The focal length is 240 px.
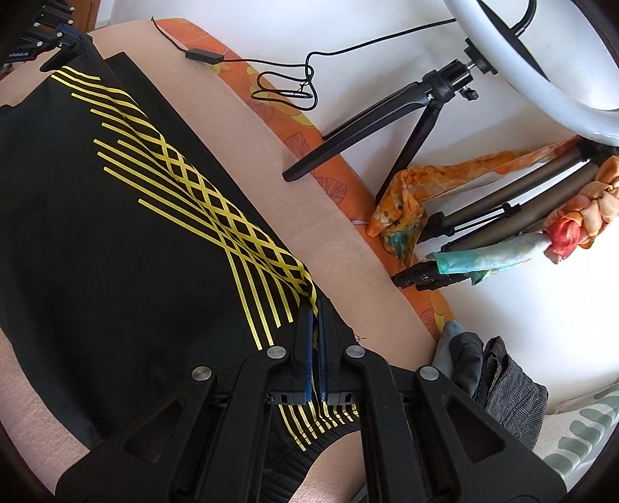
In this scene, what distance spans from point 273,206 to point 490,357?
0.302 m

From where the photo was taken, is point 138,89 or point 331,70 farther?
point 331,70

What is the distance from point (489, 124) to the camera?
17.7cm

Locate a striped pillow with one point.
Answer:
[580,433]

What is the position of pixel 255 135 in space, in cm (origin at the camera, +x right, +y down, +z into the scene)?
(-6.0, -11.8, 23.6)

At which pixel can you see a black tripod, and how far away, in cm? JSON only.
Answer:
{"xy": [405, 110], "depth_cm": 17.4}

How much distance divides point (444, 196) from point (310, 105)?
0.708 feet

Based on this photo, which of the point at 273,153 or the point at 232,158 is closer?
the point at 232,158

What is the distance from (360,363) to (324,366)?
1.2 centimetres

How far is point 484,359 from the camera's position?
205mm

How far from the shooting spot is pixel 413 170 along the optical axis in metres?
0.246

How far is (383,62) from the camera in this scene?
207 mm

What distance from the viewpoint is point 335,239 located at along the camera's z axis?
0.237 metres

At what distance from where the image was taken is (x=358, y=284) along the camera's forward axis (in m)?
0.231

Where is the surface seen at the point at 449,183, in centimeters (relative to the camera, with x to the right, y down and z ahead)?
(15.1, -6.7, 22.3)

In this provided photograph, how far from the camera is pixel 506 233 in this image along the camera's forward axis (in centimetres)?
15.4

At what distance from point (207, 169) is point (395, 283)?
0.736 feet

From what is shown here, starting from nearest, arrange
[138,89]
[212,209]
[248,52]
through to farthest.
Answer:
[212,209] < [138,89] < [248,52]

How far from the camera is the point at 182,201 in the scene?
5.54 inches
